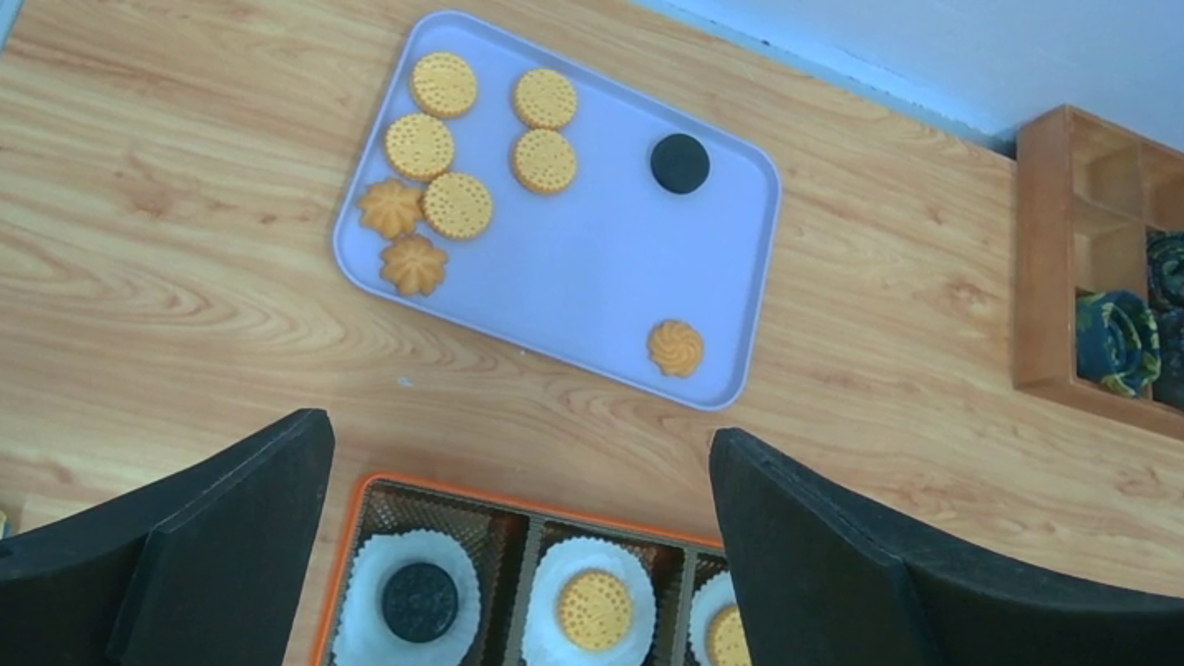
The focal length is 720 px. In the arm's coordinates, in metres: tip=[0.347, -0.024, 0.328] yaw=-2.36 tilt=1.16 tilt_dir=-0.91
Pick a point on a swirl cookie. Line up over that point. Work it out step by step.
Swirl cookie: pixel (676, 341)
Going straight down, the gripper lands at: (381, 500)
Gap right in the image ≈ 0.200 m
Gap up in the image ≈ 0.119 m
Image right, in the arm's axes = (cos(yaw), sin(yaw)) = (cos(-2.36), sin(-2.36)) = (-0.710, -0.704)
Image up, in the arm's axes = (-sin(yaw), cos(yaw)) = (0.704, -0.710)
Move = gap right × image right + gap up × image up = 0.200 × (-0.710, -0.704) + 0.119 × (0.704, -0.710) = (-0.058, -0.225) m
Goal = tip + move = (0.347, -0.024) + (-0.058, -0.225) = (0.289, -0.249) m
Length of the move = √((-0.058)² + (-0.225)²) = 0.232 m
Lined up before the move (within 0.02 m)? 0.232 ≥ 0.02, so no
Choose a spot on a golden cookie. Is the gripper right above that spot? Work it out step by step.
Golden cookie: pixel (418, 139)
Going straight down, the gripper lands at: (381, 500)
Gap right in the image ≈ 0.007 m
Gap up in the image ≈ 0.240 m
Image right, in the arm's axes = (cos(yaw), sin(yaw)) = (cos(-2.36), sin(-2.36)) = (-0.710, -0.704)
Image up, in the arm's axes = (-sin(yaw), cos(yaw)) = (0.704, -0.710)
Move = gap right × image right + gap up × image up = 0.007 × (-0.710, -0.704) + 0.240 × (0.704, -0.710) = (0.164, -0.175) m
Goal = tip + move = (0.347, -0.024) + (0.164, -0.175) = (0.511, -0.199) m
Length of the move = √(0.164² + (-0.175)²) = 0.240 m
Lined up (within 0.02 m)? 0.240 ≥ 0.02, so no
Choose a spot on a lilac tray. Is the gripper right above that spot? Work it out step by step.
Lilac tray: pixel (613, 255)
Going straight down, the gripper lands at: (381, 500)
Gap right in the image ≈ 0.154 m
Gap up in the image ≈ 0.181 m
Image right, in the arm's axes = (cos(yaw), sin(yaw)) = (cos(-2.36), sin(-2.36)) = (-0.710, -0.704)
Image up, in the arm's axes = (-sin(yaw), cos(yaw)) = (0.704, -0.710)
Move = gap right × image right + gap up × image up = 0.154 × (-0.710, -0.704) + 0.181 × (0.704, -0.710) = (0.018, -0.237) m
Goal = tip + move = (0.347, -0.024) + (0.018, -0.237) = (0.365, -0.261) m
Length of the move = √(0.018² + (-0.237)²) = 0.238 m
Lined up (within 0.02 m)? 0.238 ≥ 0.02, so no
